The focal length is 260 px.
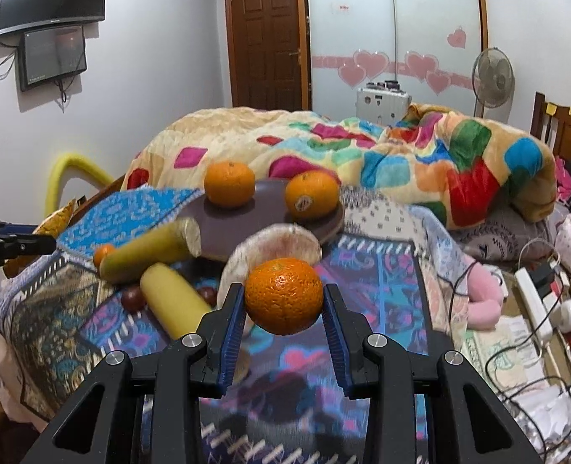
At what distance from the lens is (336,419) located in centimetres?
11.9

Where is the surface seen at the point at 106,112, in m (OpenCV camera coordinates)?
(-1.066, -0.713, 1.158)

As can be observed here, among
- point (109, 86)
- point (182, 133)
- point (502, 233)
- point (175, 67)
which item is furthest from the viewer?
point (175, 67)

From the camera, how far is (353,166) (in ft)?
1.834

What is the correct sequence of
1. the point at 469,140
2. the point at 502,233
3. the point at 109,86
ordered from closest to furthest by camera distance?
the point at 502,233, the point at 469,140, the point at 109,86

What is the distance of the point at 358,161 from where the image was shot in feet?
1.856

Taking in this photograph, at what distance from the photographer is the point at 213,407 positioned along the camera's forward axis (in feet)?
0.409

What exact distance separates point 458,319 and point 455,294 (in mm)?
54

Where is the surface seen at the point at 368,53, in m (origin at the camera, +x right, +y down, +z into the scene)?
(0.655, -1.383, 1.594)

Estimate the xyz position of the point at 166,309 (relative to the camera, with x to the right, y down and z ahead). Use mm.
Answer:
(-82, 54, 162)

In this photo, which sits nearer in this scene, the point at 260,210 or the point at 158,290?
the point at 158,290

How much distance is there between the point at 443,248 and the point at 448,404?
0.427m

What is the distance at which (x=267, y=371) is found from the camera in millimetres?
151

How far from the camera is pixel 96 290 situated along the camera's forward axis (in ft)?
0.688

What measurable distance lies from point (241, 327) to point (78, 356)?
16.3 centimetres

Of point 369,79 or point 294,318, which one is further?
point 369,79

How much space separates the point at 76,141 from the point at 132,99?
1.788ft

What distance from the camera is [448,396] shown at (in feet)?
0.161

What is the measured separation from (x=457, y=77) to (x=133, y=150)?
2.494m

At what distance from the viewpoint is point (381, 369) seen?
63mm

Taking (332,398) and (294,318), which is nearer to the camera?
(294,318)

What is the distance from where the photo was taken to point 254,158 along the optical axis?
575mm

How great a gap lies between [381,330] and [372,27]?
2.174 metres
